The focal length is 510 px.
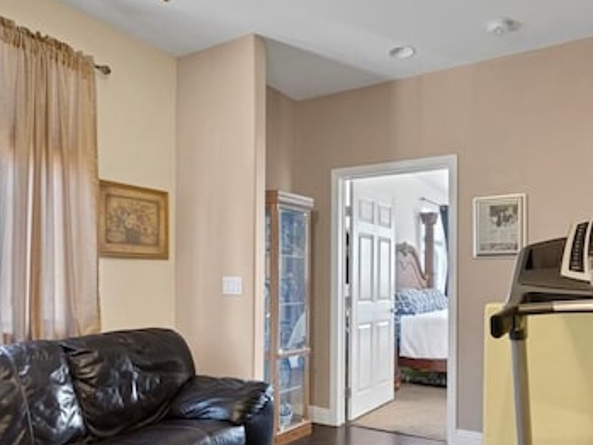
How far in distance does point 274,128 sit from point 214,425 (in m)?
2.63

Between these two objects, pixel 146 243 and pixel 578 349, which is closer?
pixel 578 349

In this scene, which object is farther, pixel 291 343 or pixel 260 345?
pixel 291 343

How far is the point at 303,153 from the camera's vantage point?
4578 millimetres

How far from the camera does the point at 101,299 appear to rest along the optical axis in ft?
10.7

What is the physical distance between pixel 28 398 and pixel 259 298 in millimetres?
1431

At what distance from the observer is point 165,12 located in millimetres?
3317

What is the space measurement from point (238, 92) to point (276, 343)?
72.1 inches

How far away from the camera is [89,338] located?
2849 mm

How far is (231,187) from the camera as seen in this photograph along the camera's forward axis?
138 inches

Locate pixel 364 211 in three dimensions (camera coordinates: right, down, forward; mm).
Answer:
(636, -89, 4631)

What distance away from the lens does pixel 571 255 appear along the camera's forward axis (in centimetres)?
164

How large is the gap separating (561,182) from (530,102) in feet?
1.99

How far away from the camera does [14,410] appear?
2.28 m

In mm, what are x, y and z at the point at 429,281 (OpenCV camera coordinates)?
(2169, 964, 8003)

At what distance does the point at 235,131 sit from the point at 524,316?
2367 millimetres

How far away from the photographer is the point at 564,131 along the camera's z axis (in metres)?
3.34

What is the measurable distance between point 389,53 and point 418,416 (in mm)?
3037

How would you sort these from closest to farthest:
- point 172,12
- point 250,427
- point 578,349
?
point 578,349 < point 250,427 < point 172,12

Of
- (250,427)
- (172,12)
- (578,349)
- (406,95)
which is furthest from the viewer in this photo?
(406,95)

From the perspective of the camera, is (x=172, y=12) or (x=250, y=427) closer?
(x=250, y=427)

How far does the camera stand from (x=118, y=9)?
130 inches

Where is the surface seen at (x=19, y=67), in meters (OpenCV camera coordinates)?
(-1.44, -0.80, 2.93)
